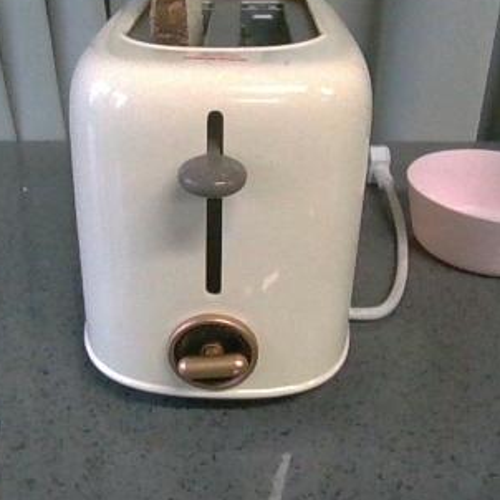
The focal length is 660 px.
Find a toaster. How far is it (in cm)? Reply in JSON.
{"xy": [219, 153], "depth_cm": 24.6}
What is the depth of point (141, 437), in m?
0.300
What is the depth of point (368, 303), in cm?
39.0
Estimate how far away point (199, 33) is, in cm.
32.6
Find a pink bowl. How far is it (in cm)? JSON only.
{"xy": [492, 224], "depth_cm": 38.8}
